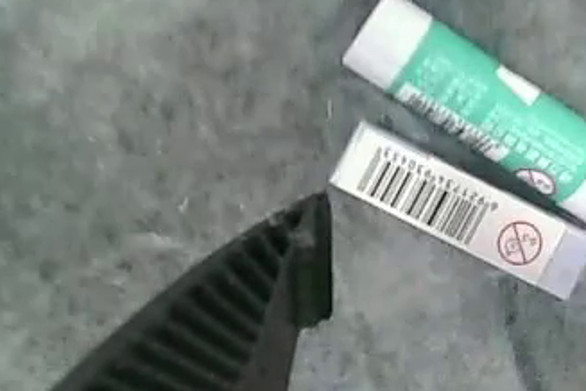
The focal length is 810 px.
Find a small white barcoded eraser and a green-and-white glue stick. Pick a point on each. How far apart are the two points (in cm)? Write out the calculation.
Small white barcoded eraser: at (459, 207), depth: about 17.6 cm
Green-and-white glue stick: at (509, 121), depth: about 17.5 cm
Gap in the image plane: about 2.2 cm
Depth gap = 17.6 - 17.5 = 0.1 cm
Distance = sqrt(gap in the image plane^2 + depth gap^2) = sqrt(2.2^2 + 0.1^2) = 2.2 cm
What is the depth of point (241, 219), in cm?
18.7
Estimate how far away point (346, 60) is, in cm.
18.2
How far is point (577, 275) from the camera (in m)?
0.180
